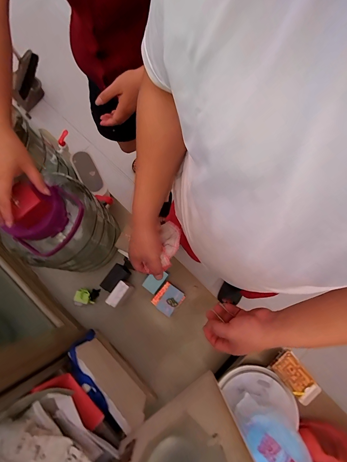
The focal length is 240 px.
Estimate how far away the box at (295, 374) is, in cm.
56.8
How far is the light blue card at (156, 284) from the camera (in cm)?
73.5
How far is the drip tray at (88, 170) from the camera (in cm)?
78.7
